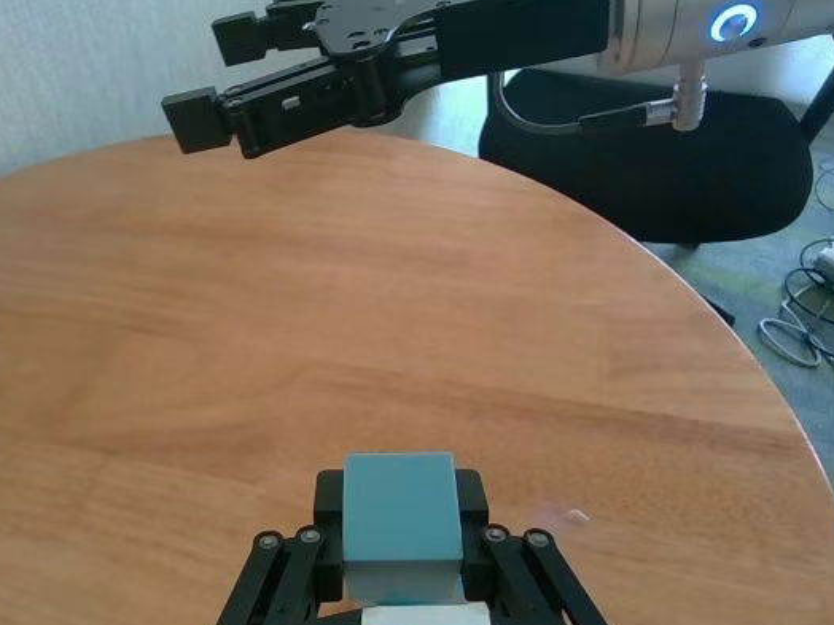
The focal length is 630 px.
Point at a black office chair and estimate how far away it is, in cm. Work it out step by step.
Position in the image: (654, 174)
Opposite edges: (480, 142), (810, 181)
Size in the image = √((810 − 480)² + (181 − 142)²) = 332 px
Real size ≈ 50.1 cm
Depth = focal length × real size ÷ size in the image = 630 × 50.1 ÷ 332 = 95.1 cm
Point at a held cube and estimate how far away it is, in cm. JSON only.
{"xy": [403, 517], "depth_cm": 15.3}
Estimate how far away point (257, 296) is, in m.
0.360
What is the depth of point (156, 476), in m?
0.280
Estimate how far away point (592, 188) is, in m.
0.970
